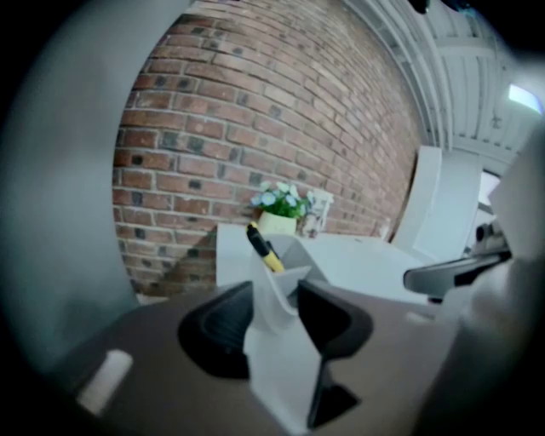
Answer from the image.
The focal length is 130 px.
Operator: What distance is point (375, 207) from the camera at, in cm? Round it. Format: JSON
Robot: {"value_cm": 79}
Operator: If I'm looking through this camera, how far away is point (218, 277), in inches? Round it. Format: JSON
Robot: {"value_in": 8}
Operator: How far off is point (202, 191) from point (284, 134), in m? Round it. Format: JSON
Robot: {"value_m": 0.32}
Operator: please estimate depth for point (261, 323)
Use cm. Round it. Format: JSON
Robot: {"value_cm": 14}
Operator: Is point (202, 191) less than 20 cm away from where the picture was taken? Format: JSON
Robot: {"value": false}
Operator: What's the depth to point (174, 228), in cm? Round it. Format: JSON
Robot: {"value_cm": 35}
